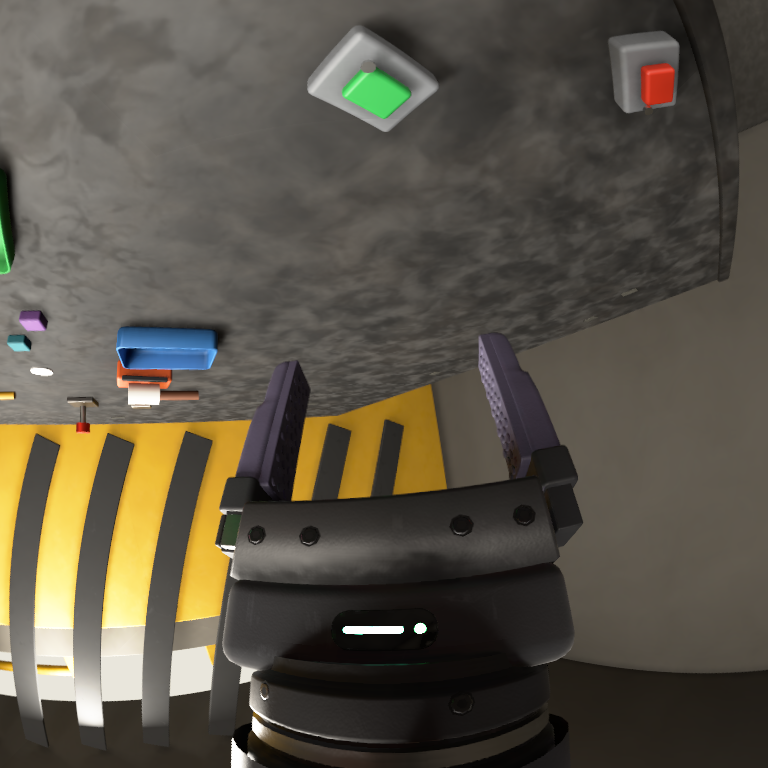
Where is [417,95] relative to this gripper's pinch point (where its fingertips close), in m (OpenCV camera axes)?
(0.013, -0.126, -0.014)

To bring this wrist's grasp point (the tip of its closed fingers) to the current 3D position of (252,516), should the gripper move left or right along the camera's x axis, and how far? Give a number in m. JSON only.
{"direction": "left", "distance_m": 0.033}

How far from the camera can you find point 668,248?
11.28 inches

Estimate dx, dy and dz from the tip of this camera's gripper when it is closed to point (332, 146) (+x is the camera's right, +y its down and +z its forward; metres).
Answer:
(-0.032, -0.128, 0.029)

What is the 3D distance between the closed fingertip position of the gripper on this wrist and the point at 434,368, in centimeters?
66.8

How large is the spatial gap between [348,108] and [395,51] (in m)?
0.037

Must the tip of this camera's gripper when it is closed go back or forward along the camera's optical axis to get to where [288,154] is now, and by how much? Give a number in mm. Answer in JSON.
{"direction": "forward", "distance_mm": 28}

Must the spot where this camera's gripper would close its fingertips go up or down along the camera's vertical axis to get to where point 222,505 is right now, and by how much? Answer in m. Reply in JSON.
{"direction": "down", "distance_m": 0.042}

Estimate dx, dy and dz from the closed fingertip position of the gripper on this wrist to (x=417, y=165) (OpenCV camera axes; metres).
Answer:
(0.019, -0.131, 0.053)

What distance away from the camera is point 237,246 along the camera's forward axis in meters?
0.235

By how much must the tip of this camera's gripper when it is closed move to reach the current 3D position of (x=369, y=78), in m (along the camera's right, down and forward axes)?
(-0.008, -0.118, -0.031)

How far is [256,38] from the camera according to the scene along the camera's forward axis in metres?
0.082

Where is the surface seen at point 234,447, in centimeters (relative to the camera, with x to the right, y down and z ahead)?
(-65.6, 27.8, 136.5)

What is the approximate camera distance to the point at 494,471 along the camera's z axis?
5.848 feet

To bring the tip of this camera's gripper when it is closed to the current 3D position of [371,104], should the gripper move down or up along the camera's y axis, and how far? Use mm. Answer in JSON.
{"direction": "up", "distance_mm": 115}

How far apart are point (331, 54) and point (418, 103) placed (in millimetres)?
48

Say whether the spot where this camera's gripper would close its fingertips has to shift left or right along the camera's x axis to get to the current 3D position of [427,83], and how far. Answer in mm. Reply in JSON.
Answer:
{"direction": "right", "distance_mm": 18}

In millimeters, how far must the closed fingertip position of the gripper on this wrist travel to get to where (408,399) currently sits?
1890

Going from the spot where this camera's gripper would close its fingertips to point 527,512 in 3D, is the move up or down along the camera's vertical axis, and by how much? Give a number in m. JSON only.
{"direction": "down", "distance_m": 0.034}

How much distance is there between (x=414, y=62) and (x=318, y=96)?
47mm
